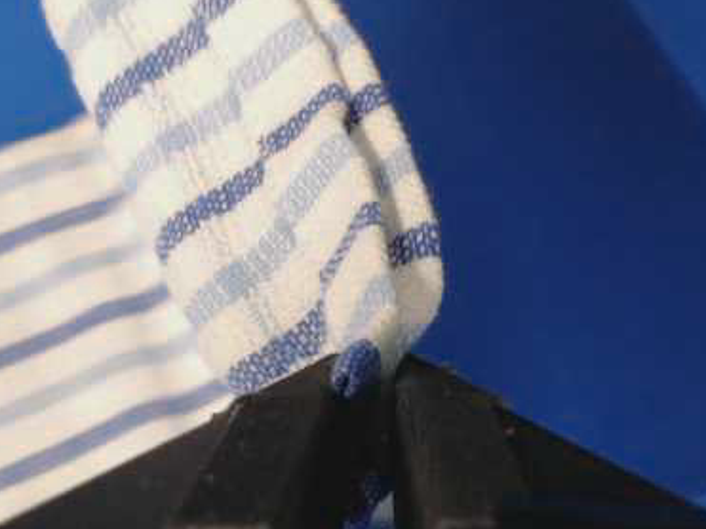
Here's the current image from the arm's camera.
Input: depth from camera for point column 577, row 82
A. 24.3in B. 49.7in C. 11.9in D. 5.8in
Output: C.
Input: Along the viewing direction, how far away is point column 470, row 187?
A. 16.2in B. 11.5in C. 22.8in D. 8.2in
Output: B.
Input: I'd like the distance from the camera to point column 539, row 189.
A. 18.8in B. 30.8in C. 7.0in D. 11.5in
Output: D.
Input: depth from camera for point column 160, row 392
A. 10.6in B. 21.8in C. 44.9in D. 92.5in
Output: A.
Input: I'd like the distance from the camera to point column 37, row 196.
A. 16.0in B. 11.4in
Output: B.
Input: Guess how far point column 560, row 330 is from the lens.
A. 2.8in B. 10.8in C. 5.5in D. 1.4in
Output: B.
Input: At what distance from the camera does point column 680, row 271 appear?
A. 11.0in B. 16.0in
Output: A.
